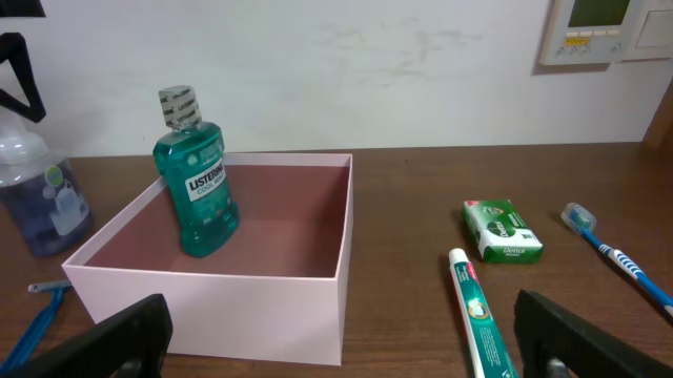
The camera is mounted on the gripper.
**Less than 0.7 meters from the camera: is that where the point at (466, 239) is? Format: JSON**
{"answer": true}

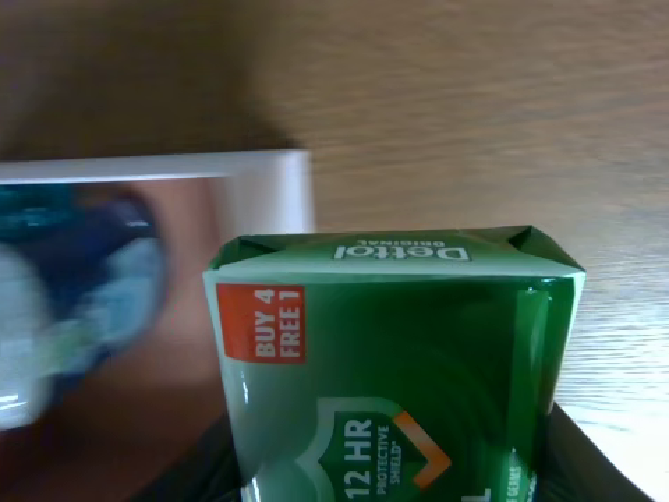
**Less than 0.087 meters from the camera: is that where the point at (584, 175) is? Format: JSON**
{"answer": false}

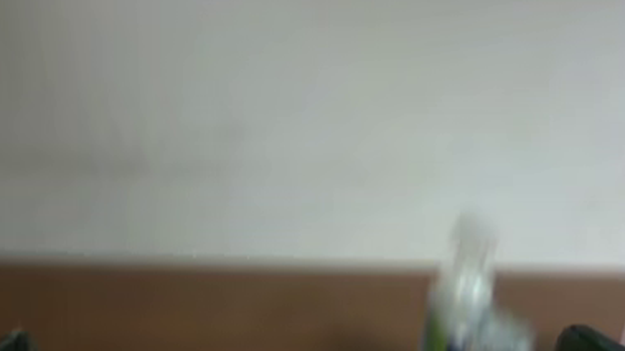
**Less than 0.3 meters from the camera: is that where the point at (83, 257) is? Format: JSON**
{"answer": false}

